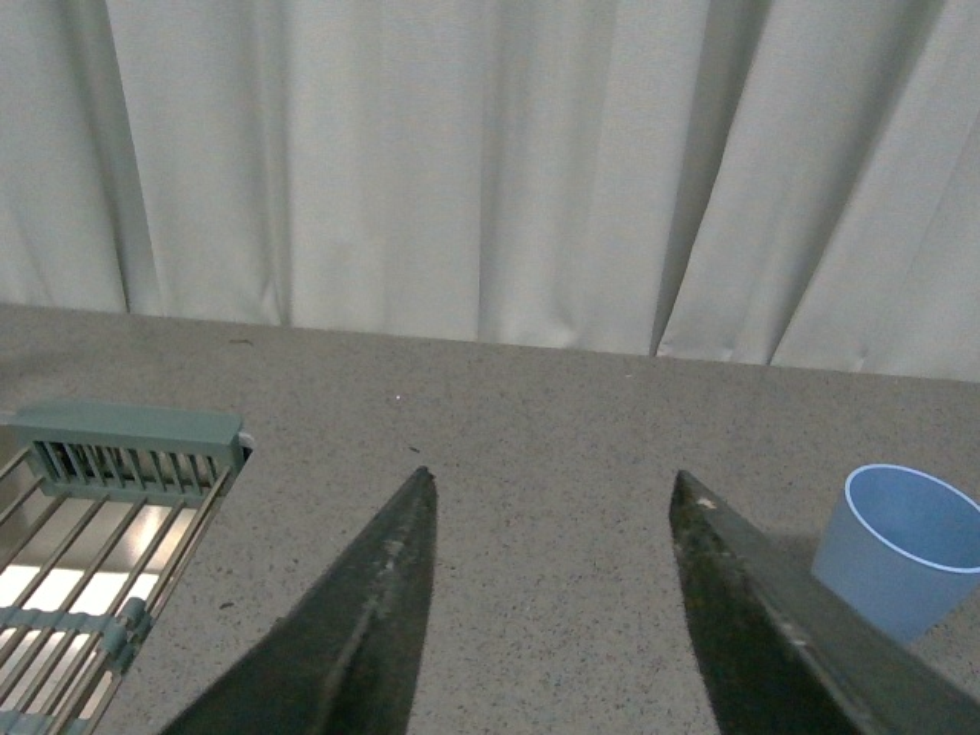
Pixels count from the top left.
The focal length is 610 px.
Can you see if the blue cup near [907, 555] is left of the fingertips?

Nope.

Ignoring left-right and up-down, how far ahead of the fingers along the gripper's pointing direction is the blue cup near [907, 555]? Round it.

Approx. 6 inches.

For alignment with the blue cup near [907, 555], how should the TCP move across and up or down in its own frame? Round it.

8 inches right; 7 inches down.

